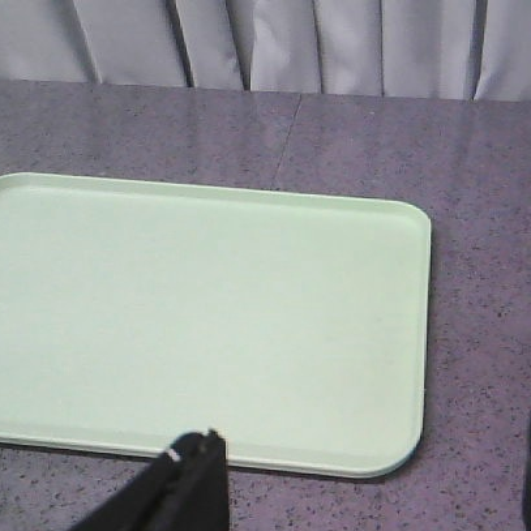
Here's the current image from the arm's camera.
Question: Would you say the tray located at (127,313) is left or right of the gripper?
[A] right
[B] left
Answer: [B]

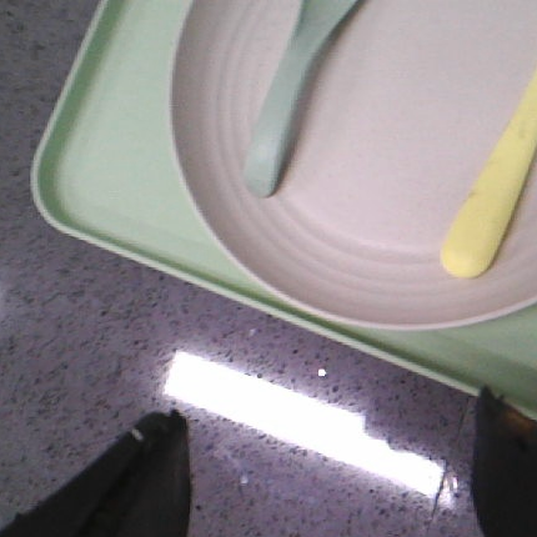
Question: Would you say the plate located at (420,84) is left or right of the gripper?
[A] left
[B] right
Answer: [B]

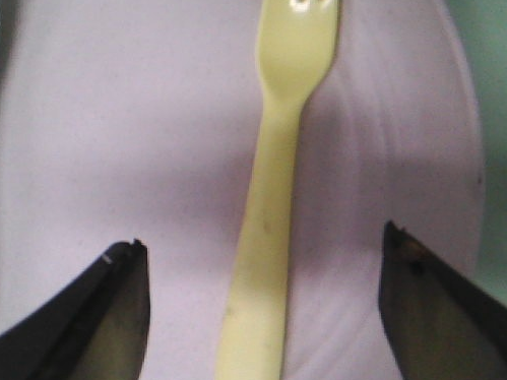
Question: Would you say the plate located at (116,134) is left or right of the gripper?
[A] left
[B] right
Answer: [A]

